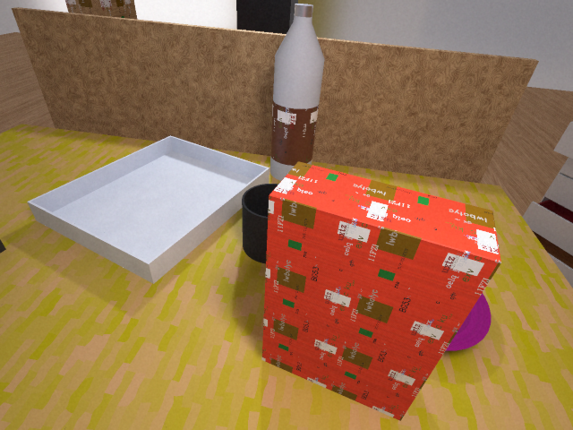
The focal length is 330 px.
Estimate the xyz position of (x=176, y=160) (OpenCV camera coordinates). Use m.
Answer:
(-0.240, -0.118, 0.728)

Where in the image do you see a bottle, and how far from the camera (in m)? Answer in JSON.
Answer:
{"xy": [295, 94], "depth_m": 0.585}

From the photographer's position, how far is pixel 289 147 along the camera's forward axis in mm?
645

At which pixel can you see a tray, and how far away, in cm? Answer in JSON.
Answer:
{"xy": [150, 204], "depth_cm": 59.4}

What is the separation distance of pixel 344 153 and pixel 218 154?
339 millimetres

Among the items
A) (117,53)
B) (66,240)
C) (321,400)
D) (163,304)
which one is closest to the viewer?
(321,400)

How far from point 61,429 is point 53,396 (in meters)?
0.037

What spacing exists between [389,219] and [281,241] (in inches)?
3.32

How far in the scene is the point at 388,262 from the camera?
0.235m

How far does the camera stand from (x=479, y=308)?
17.33 inches

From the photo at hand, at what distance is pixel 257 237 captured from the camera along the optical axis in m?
0.475

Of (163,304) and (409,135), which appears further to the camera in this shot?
(409,135)

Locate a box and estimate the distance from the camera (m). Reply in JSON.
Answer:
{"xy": [369, 282], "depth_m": 0.252}

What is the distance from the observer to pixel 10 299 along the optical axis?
1.380 feet

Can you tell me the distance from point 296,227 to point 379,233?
6.0cm

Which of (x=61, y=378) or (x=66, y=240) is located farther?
(x=66, y=240)

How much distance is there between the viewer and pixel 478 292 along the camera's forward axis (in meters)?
0.219

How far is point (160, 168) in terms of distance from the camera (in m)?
0.696

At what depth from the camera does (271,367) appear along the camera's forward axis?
0.373 meters

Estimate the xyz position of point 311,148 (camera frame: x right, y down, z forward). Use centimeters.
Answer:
(4.9, -13.4, 66.8)
